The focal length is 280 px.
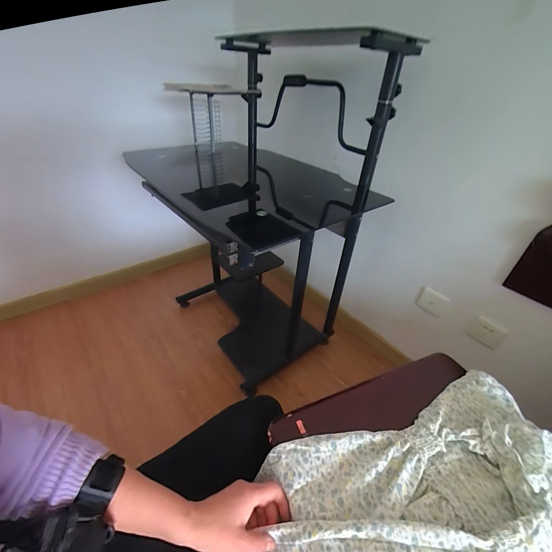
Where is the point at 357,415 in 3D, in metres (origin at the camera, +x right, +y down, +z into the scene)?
(0.142, 0.244, 0.483)

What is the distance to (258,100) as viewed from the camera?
4.320ft

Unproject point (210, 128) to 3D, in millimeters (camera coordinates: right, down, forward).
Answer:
(-278, -626, 1170)

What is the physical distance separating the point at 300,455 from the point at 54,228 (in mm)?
1384

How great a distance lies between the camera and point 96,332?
1392mm

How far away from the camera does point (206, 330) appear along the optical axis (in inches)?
56.58

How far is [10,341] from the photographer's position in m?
1.287

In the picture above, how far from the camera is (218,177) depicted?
4.870ft

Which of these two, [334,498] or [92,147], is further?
[92,147]

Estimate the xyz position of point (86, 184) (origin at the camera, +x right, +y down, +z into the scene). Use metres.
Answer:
(-0.758, -0.364, 1.103)

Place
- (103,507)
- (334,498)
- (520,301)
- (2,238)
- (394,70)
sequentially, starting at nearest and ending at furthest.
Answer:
(103,507)
(334,498)
(394,70)
(520,301)
(2,238)

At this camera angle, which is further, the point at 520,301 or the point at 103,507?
the point at 520,301

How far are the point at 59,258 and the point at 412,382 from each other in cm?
153.5

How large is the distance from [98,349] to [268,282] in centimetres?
103.8

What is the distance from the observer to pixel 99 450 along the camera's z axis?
1.130ft

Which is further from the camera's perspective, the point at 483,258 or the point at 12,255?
the point at 12,255

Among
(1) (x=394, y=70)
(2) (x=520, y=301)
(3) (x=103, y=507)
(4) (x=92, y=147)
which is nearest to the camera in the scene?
(3) (x=103, y=507)

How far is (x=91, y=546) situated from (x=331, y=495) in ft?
0.914

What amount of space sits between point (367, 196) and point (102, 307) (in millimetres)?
1472

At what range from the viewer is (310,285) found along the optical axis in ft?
5.294

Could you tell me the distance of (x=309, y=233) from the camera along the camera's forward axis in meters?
0.823

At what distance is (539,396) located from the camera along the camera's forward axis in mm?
830

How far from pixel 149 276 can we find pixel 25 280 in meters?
0.592
